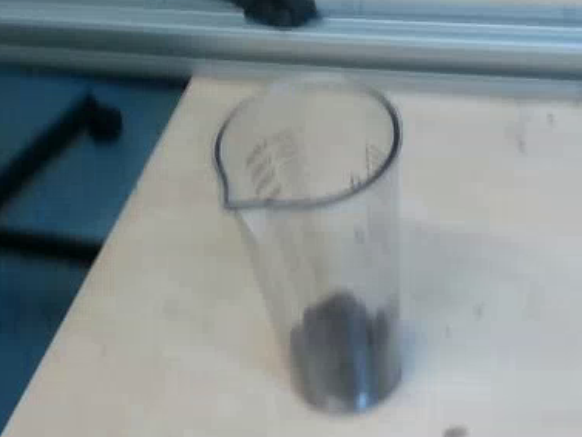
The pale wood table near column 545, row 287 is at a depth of 13.7in.
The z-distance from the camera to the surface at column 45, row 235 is 55.1in.
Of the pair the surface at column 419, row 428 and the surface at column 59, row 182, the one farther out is the surface at column 59, row 182.
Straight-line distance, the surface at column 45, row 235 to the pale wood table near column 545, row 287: 45.3in.
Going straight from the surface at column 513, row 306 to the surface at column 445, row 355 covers 1.3in.
